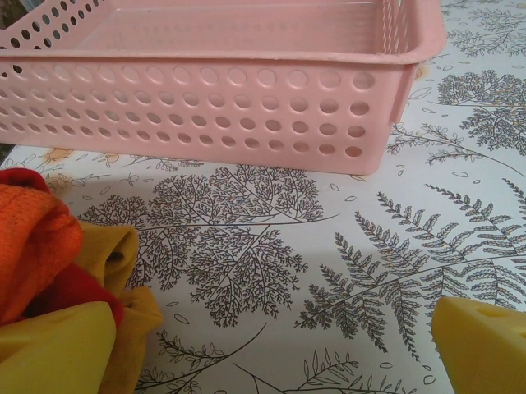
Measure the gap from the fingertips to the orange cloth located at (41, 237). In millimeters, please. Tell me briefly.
From the end effector fingertips to the orange cloth located at (41, 237) it is 68 mm.
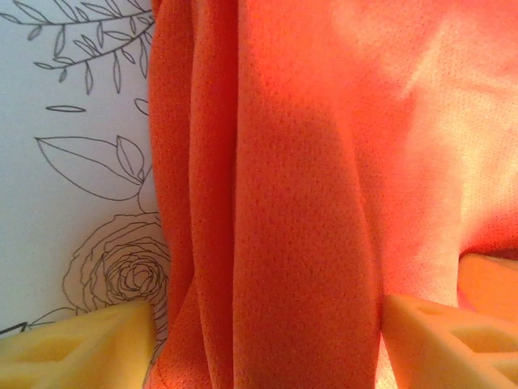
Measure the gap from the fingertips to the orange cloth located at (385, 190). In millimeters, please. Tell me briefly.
From the end effector fingertips to the orange cloth located at (385, 190) it is 52 mm.
